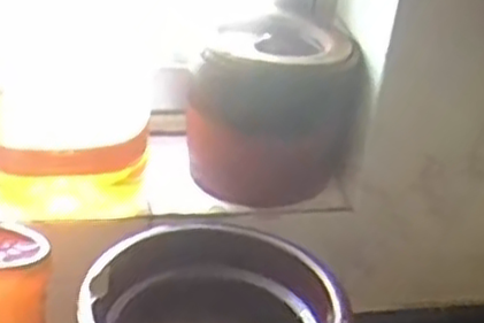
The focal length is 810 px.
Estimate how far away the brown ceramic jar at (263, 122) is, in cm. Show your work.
Edges: (271, 12), (271, 208)
Real span: about 18.8 cm
Span in pixels = 208 - 12 = 196 px
Depth = focal length * real span / span in pixels = 810 * 18.8 / 196 = 77.7 cm
